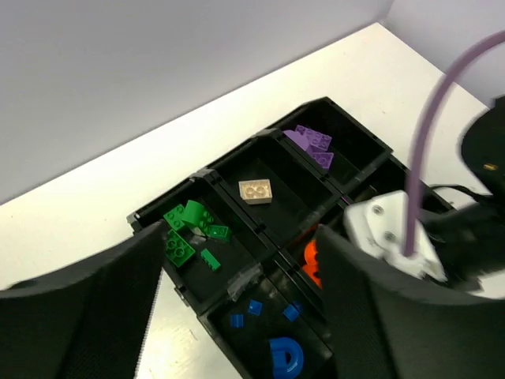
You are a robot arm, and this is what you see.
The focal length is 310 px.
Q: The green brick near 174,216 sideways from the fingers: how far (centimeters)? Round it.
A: Left: 11 centimeters
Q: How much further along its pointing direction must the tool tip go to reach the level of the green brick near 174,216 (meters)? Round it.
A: 0.17 meters
